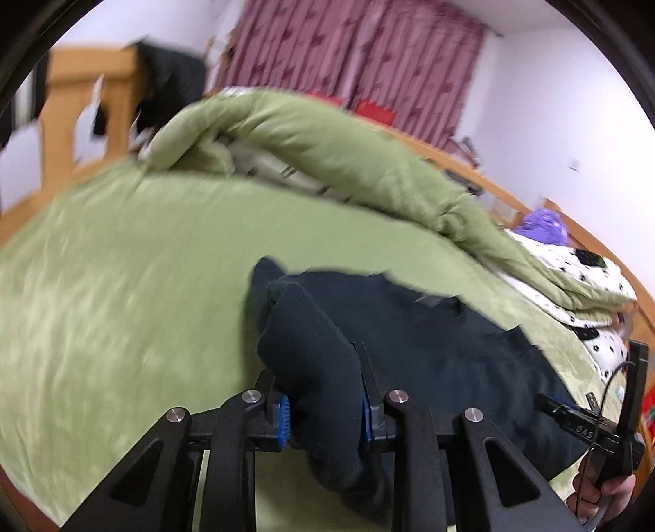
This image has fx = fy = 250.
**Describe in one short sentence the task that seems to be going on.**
A dark garment on a bed is being handled, perhaps to fold it.

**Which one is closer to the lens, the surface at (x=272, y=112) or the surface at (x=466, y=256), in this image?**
the surface at (x=272, y=112)

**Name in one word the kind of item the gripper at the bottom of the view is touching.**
Clothing

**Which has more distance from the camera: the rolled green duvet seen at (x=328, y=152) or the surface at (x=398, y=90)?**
the surface at (x=398, y=90)

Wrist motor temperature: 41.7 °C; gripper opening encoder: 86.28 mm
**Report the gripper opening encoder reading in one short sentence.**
The gripper opening encoder reads 86.28 mm.

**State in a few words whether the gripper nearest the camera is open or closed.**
Open, with jaws apart

